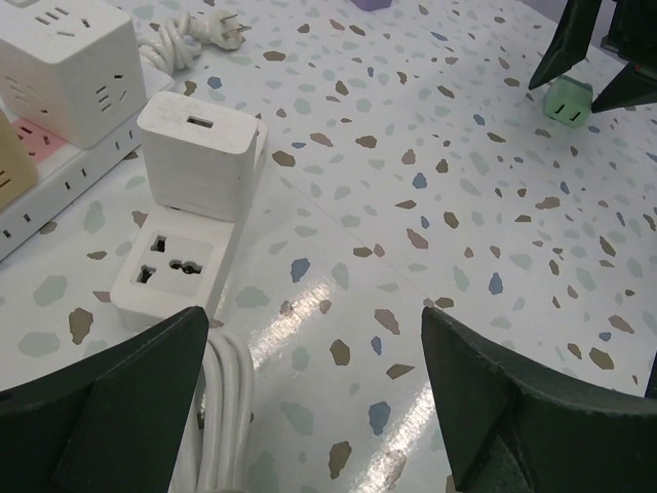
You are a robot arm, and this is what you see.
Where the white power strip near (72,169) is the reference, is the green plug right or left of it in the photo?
right
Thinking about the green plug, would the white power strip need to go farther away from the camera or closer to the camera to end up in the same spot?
farther
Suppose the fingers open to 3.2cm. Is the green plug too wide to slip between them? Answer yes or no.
yes
